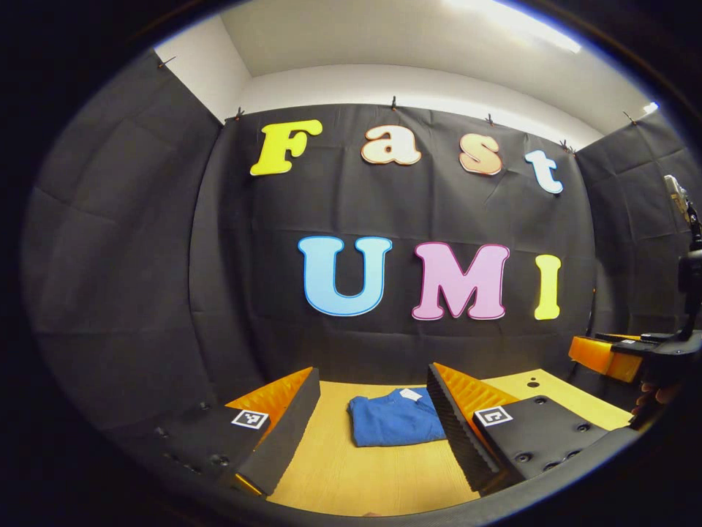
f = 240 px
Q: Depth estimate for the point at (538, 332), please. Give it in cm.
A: roughly 70.3 cm
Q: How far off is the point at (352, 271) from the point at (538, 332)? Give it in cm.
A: roughly 83.3 cm
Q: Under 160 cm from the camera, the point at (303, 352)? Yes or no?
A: yes
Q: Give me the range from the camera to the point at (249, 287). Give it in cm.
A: roughly 76.1 cm
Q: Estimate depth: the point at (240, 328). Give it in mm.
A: roughly 750 mm
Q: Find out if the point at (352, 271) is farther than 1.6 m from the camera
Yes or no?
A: no
